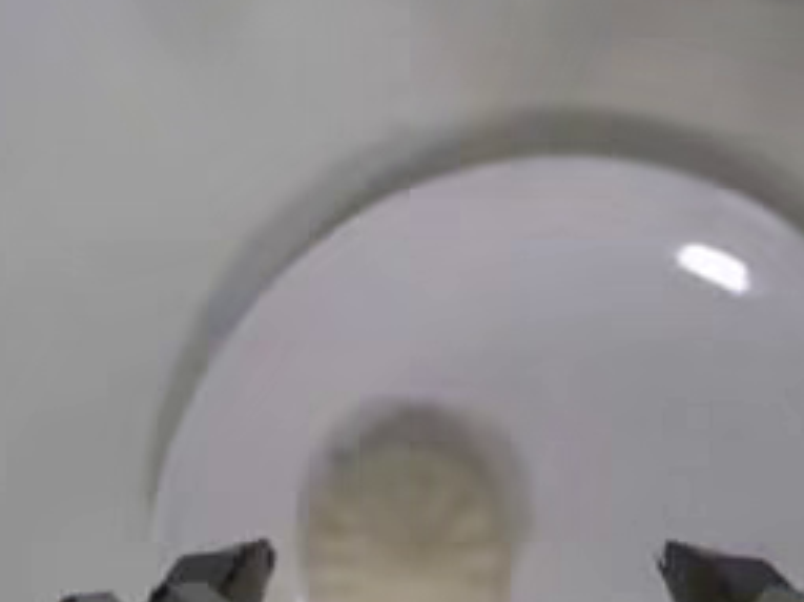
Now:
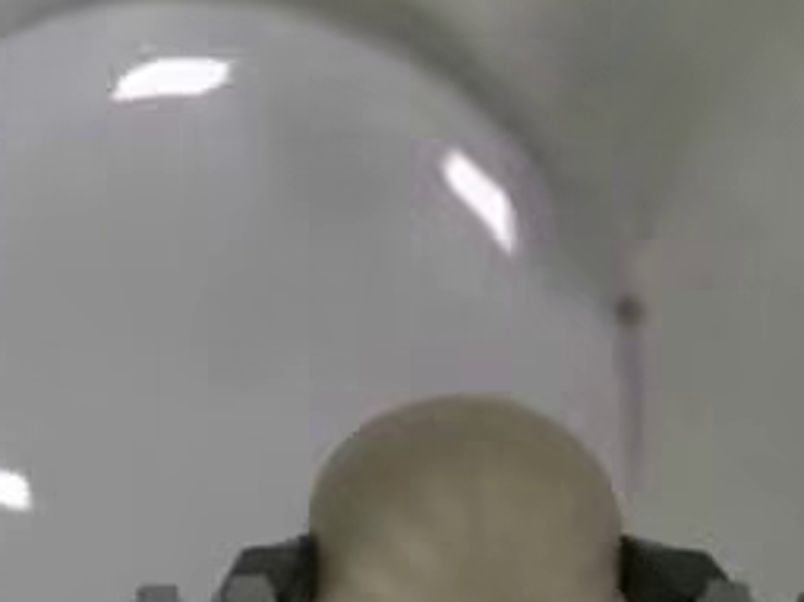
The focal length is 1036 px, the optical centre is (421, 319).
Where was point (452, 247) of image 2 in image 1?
[787, 378]
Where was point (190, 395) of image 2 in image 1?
[540, 528]
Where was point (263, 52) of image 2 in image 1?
[608, 200]
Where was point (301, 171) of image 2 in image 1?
[642, 310]
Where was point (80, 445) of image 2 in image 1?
[439, 579]
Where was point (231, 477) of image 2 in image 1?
out of view
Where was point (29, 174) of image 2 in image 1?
[394, 323]
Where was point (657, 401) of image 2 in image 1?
out of view
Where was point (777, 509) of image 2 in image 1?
out of view
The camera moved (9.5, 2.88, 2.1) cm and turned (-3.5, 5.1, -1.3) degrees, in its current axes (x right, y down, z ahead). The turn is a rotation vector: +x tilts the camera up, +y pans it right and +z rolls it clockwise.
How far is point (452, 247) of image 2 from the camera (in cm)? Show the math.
In image 1: (787, 378)
Lens distortion: small
Without the rotation = (787, 378) rotated by (3.5, -5.1, 1.3) degrees = (685, 321)
Parallax in x = 685 - 452 = 233 px
Pixels from centre = 685 - 421 = 264 px
Depth = (focal length * move right - pixels from centre * move ahead) / parallax = (1036 * 9.5 - 264 * 2.1) / 233 = (9842 - 554.4) / 233 = 9287.6 / 233 = 39.9 cm
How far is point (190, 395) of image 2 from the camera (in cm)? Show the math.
In image 1: (540, 528)
Lens distortion: small
Without the rotation = (540, 528) rotated by (3.5, -5.1, 1.3) degrees = (443, 463)
Parallax in x = 443 - 190 = 253 px
Pixels from centre = 443 - 421 = 22 px
Depth = (focal length * move right - pixels from centre * move ahead) / parallax = (1036 * 9.5 - 22 * 2.1) / 253 = (9842 - 46.2) / 253 = 9795.8 / 253 = 38.7 cm
